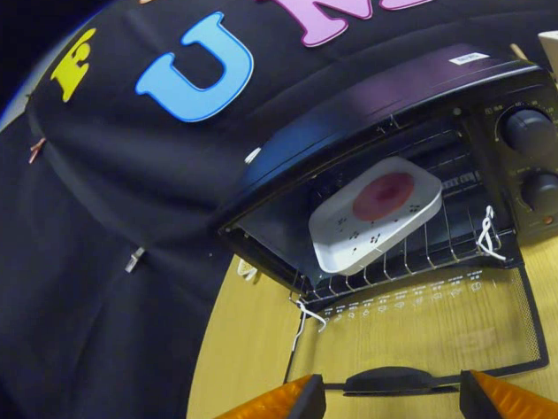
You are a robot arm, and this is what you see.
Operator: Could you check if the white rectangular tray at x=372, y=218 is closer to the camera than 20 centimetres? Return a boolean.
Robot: False
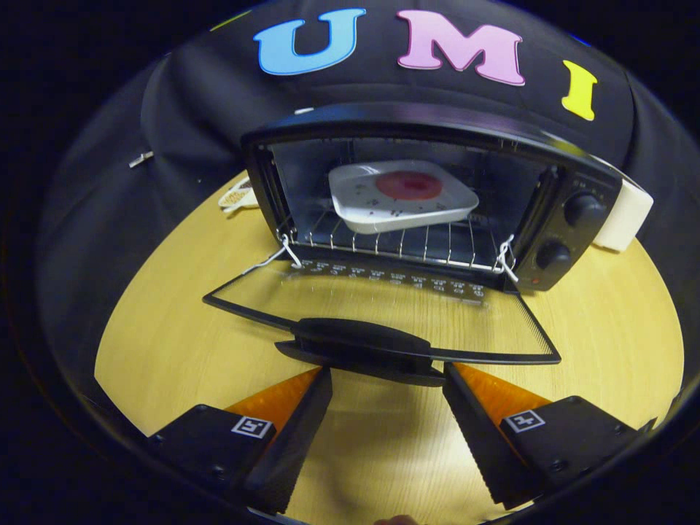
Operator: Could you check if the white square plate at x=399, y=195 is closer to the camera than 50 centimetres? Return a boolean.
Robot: True
